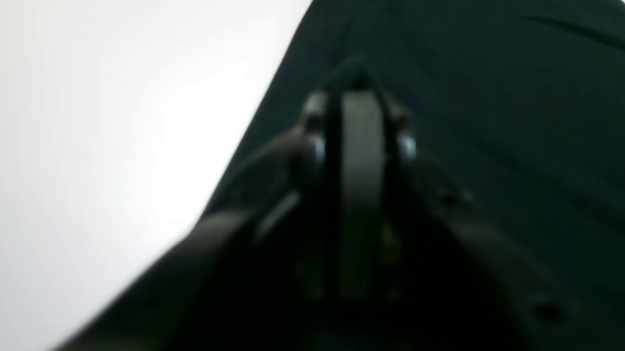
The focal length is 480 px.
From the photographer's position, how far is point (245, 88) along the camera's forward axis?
0.731ft

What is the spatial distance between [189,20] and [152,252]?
0.361ft

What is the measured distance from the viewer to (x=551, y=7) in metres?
0.320

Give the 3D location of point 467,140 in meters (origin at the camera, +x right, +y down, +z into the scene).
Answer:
(0.084, -0.019, 0.255)

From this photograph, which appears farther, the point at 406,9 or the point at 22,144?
the point at 406,9

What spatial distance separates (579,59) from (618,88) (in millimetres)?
34

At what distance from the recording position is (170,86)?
0.211 meters

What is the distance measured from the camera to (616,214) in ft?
0.886

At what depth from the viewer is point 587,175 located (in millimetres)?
274

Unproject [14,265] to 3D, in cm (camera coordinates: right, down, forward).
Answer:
(-9.9, 3.0, 16.9)

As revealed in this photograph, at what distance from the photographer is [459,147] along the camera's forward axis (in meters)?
0.252

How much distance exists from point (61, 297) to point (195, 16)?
13.4 centimetres

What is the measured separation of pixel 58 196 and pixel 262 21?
0.405 ft

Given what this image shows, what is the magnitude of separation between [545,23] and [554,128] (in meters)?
0.085

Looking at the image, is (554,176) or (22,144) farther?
(554,176)

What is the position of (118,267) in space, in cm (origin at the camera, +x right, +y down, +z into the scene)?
(-6.9, 3.2, 17.8)

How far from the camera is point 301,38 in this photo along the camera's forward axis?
24.4 centimetres

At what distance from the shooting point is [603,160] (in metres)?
0.283

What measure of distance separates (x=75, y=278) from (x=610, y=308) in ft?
0.833

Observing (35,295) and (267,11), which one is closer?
(35,295)

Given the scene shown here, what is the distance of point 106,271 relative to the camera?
0.176 metres
